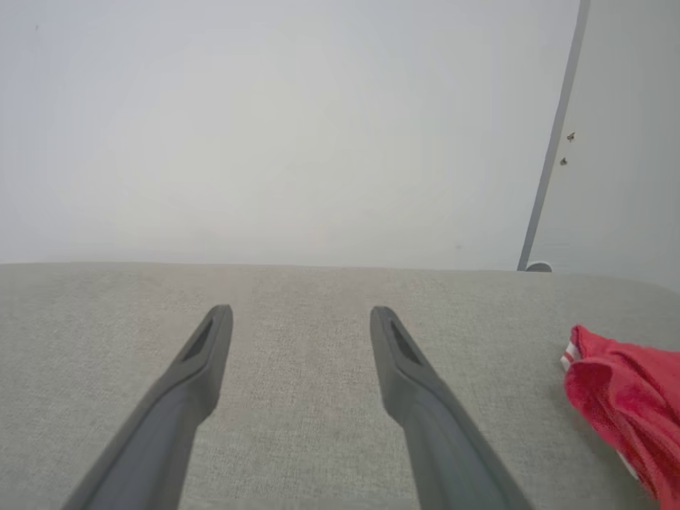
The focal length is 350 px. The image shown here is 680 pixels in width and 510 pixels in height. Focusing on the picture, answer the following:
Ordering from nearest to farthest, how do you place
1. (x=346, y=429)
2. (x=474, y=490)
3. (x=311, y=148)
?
(x=474, y=490), (x=346, y=429), (x=311, y=148)

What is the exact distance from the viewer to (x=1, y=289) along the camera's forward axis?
1.370ft

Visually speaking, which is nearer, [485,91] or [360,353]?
[360,353]

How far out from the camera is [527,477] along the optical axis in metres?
0.212

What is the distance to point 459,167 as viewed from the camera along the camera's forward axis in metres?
0.551

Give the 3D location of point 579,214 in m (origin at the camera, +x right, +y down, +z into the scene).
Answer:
(0.372, -0.062, 0.583)

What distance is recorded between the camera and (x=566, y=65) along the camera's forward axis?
48.5 cm

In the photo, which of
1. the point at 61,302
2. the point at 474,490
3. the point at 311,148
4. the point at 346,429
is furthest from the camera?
the point at 311,148

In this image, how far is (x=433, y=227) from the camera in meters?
0.597

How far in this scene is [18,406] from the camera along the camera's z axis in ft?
0.795

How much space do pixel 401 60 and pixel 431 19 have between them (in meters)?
0.059

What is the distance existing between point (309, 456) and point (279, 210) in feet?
1.414

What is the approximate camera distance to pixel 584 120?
1.698 ft

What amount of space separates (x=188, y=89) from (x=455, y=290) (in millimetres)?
466

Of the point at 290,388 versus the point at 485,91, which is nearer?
the point at 290,388

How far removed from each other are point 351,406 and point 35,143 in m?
0.657

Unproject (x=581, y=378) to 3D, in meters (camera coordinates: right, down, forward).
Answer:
(0.148, 0.076, 0.228)

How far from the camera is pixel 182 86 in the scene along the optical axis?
492 mm

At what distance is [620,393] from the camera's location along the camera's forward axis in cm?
19.8

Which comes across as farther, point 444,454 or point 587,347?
point 587,347

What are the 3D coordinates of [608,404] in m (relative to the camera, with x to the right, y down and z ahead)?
(0.151, 0.085, 0.209)

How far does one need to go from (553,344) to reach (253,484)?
266mm

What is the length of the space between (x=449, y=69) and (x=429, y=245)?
26.8 cm
